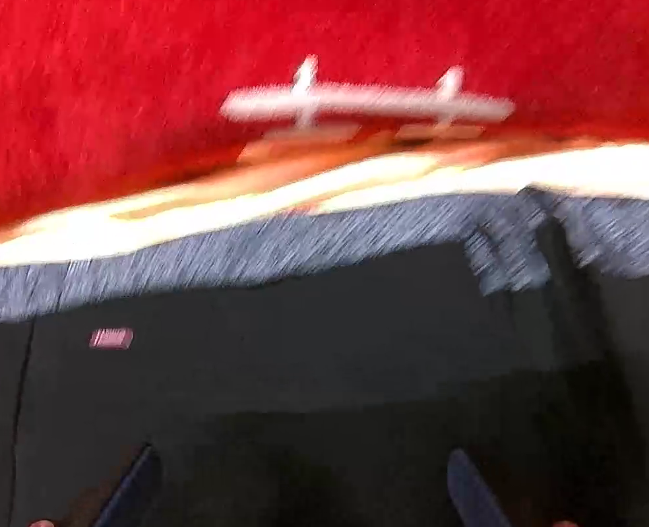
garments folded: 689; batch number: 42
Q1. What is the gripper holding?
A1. The gripper doesn't appear to be holding anything; its tips are apart with nothing clearly between them.

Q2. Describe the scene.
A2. A dark piece of fabric with a grey fuzzy edge fills the lower part of the view, with a bright, glaring strip beyond it. At the top is a fuzzy red surface with a pale bar-shaped object on it. The image is somewhat blurred, and two gripper tips show at the bottom.

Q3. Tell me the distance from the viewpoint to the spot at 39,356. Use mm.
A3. 176 millimetres

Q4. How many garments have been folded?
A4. 689 garments have been folded.

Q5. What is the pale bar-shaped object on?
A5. It is on the fuzzy red surface.

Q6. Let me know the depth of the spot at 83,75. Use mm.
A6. 150 millimetres

